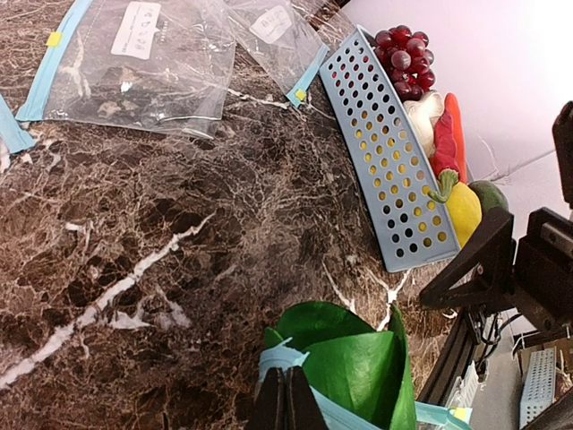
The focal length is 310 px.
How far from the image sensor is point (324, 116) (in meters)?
0.331

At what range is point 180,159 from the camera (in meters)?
0.192

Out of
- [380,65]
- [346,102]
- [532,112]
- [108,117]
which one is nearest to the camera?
[108,117]

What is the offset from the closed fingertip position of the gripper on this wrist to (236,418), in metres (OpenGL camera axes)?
(-0.026, -0.061, -0.056)

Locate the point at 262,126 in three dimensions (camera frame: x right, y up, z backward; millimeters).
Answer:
(-14, 77, -256)

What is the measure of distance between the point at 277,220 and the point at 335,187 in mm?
90

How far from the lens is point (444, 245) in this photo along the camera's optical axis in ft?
0.787

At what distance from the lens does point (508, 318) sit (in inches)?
21.36

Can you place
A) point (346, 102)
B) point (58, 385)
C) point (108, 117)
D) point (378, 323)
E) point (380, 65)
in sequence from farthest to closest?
point (346, 102) → point (380, 65) → point (378, 323) → point (108, 117) → point (58, 385)

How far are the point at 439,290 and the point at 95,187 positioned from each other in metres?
0.202

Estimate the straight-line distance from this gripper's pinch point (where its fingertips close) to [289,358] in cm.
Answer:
0.7

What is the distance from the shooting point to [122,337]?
0.427ft

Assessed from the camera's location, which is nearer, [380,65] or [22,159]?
[22,159]

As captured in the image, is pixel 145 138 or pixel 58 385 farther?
pixel 145 138

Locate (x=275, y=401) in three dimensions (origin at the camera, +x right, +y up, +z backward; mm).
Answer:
(-1, -48, -70)

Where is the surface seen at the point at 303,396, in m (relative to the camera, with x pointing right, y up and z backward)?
(0.006, -0.048, -0.072)

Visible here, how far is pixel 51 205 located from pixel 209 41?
0.211 metres

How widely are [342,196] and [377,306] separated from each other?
0.110m

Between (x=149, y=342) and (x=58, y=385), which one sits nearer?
(x=58, y=385)

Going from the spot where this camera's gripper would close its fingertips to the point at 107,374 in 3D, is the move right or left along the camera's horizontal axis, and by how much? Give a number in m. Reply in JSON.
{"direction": "left", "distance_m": 0.084}

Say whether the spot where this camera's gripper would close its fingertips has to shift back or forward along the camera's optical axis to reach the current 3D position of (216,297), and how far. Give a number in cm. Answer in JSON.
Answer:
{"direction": "forward", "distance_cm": 8.0}

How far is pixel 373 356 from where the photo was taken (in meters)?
0.137

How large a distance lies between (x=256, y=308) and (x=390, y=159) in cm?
19.4

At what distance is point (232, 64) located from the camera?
26.4 centimetres

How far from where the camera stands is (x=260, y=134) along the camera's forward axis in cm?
25.0

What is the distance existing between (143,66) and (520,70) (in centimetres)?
70.9

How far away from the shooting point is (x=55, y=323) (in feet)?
0.366
